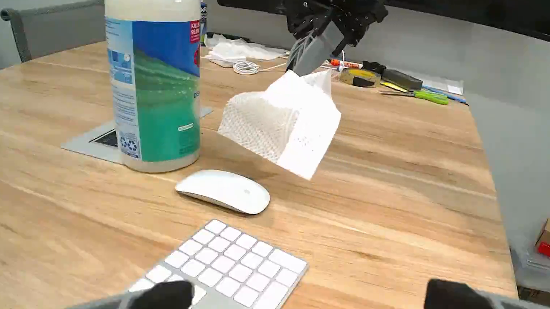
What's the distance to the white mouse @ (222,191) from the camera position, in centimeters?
39.9
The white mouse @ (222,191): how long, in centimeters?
10.7
